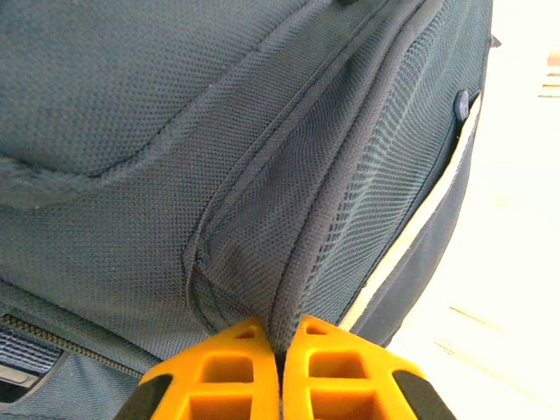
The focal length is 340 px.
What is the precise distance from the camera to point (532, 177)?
0.638m

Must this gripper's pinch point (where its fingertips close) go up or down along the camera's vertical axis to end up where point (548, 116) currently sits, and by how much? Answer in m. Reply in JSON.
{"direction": "up", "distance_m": 0.215}

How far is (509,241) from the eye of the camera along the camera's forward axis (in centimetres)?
62.7

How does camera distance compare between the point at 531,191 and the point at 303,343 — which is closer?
the point at 303,343

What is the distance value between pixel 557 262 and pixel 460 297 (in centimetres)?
16.4

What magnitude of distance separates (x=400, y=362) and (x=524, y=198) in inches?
28.31

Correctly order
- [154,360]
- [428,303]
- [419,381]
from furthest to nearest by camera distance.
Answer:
[428,303], [154,360], [419,381]

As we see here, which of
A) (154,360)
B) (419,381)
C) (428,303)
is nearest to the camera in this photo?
(419,381)

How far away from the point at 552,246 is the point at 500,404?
0.921ft

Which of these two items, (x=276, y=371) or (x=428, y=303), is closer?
(x=276, y=371)

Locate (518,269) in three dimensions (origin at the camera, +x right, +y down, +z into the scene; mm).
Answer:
(430, 105, 605)

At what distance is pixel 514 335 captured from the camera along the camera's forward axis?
1.899 feet

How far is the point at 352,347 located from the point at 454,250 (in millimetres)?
537

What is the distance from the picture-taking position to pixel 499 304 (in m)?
0.605

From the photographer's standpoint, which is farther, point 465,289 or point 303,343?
point 465,289

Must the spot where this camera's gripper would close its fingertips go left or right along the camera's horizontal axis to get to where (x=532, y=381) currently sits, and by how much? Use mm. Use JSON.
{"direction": "right", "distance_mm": 409}

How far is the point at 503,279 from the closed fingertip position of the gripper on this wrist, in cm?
66.6

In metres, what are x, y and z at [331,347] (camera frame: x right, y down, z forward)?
(0.011, 0.029, 0.072)

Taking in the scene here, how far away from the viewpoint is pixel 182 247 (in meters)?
0.099

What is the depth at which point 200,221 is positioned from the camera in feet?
0.327

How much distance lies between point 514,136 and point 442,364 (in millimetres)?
425

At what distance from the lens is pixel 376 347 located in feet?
0.237

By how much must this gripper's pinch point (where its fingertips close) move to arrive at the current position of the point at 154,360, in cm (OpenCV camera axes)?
(-4.3, 1.6, 2.1)

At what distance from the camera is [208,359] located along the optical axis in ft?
0.231

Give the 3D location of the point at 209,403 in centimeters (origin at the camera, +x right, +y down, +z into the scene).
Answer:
(-1.2, 3.4, 6.0)

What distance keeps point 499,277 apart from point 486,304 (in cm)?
5.4

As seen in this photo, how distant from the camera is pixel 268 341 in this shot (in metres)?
0.076
